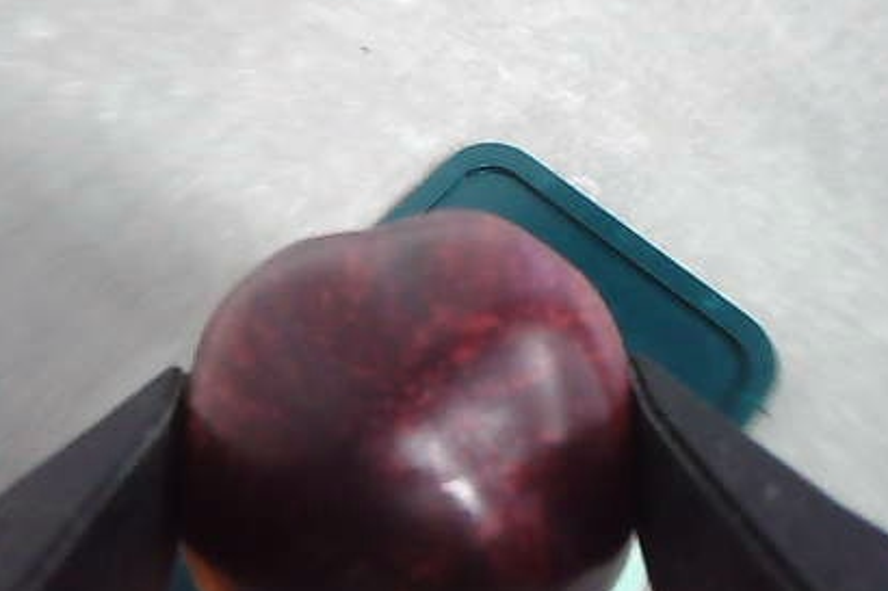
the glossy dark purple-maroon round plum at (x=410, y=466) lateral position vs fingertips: left 0.1 centimetres
